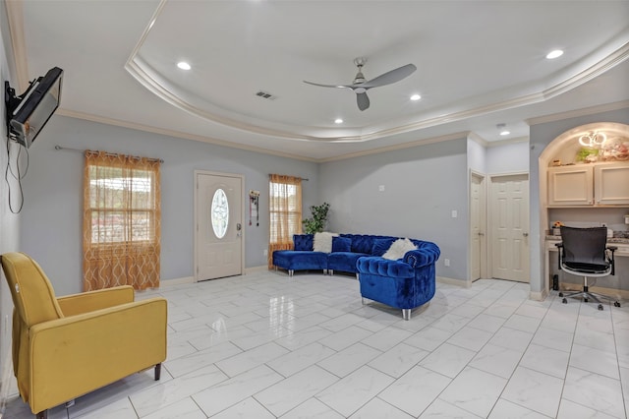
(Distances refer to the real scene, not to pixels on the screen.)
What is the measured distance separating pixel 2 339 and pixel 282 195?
5.21 metres

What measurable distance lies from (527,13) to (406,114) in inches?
100

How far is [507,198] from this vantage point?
578cm

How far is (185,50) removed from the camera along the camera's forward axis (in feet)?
10.0

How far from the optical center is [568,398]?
212cm

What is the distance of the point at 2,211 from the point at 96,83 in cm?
196

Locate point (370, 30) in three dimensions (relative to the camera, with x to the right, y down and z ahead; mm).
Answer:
(512, -1644, 2758)

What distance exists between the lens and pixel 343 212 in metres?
7.26

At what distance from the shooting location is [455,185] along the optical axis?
17.6ft

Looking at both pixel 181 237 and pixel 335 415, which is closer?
pixel 335 415

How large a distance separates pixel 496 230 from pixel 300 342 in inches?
190

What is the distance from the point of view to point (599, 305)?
13.0 feet

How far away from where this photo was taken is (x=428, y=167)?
18.8 feet

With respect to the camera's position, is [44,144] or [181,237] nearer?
[44,144]

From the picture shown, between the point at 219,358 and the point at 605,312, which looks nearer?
the point at 219,358

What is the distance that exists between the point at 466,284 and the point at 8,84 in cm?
612

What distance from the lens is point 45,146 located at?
4121 millimetres

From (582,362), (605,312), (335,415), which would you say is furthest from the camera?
(605,312)

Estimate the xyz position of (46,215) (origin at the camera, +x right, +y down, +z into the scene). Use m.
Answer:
(-3.67, 0.09, 4.10)

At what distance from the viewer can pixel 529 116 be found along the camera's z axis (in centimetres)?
438

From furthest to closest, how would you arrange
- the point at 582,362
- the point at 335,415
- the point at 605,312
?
the point at 605,312 → the point at 582,362 → the point at 335,415

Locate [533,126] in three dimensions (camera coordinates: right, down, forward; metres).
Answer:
(3.32, -1.26, 4.54)

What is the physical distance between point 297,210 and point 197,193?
8.01 ft
